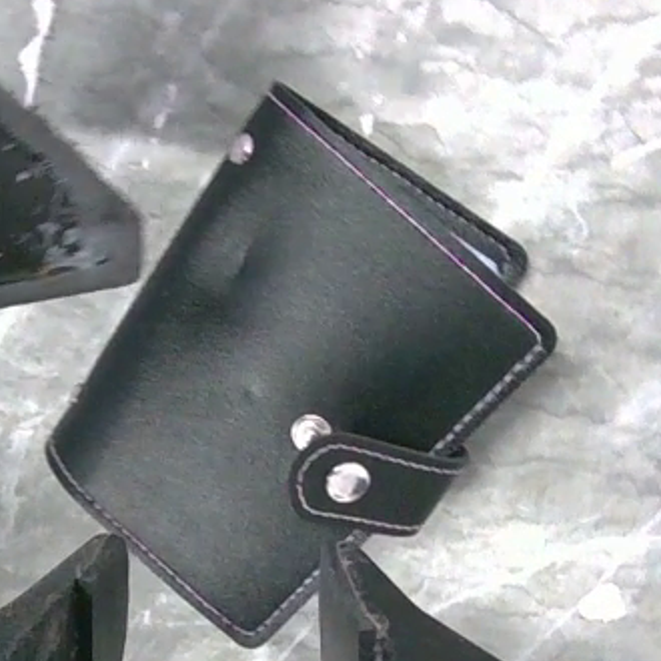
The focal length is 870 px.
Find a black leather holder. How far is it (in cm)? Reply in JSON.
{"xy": [325, 307], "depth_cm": 19.2}
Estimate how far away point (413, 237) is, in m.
0.184
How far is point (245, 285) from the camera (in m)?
0.196
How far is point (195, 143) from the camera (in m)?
0.208
